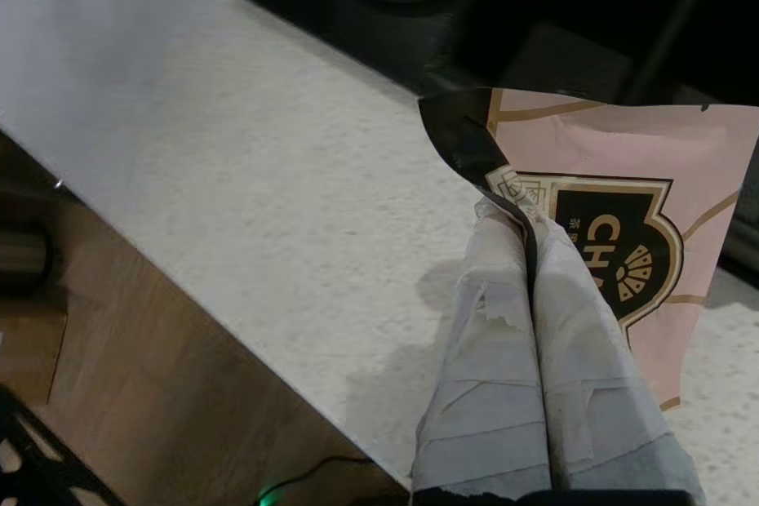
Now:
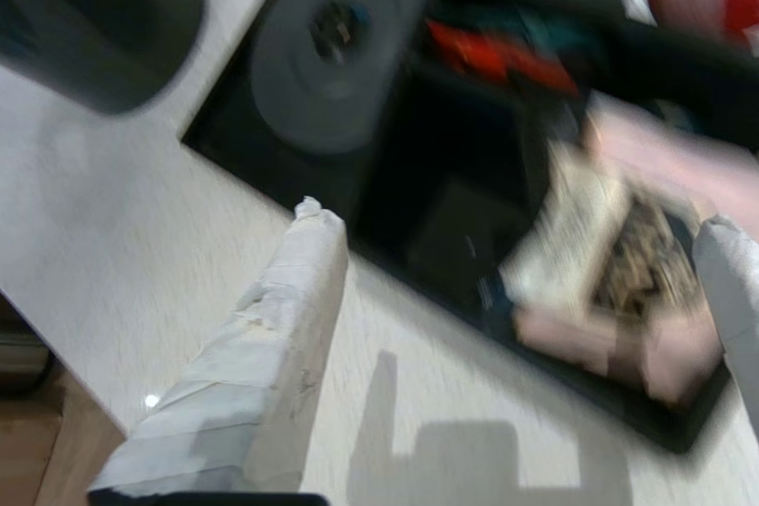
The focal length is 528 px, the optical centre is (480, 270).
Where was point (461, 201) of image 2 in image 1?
[558, 41]
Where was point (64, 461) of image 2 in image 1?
[75, 358]
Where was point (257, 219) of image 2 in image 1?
[313, 68]
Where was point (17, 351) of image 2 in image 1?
[15, 250]
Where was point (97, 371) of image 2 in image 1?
[149, 236]
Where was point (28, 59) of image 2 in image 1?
out of view
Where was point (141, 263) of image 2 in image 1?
[186, 121]
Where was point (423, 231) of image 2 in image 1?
[515, 75]
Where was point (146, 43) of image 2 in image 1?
out of view
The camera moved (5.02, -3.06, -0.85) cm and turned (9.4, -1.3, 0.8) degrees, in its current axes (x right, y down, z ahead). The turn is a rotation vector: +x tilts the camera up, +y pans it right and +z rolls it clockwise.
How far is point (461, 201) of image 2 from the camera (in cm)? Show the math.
Same point in image 1: (558, 41)
Lens distortion: small
Without the rotation = (558, 41) rotated by (-9.4, 1.3, -0.8) degrees = (563, 136)
Shift in x = 563 - 461 = 102 px
Pixels from centre = 563 - 480 = 83 px
Depth = (focal length * move right - pixels from centre * move ahead) / shift = (528 * 5.02 - 83 * (-0.85)) / 102 = (2650.56 - (-70.55)) / 102 = 2721.11 / 102 = 26.7 cm
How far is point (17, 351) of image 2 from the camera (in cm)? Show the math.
Same point in image 1: (15, 250)
Lens distortion: too large to triangulate
Depth by eye ~ 159.8 cm
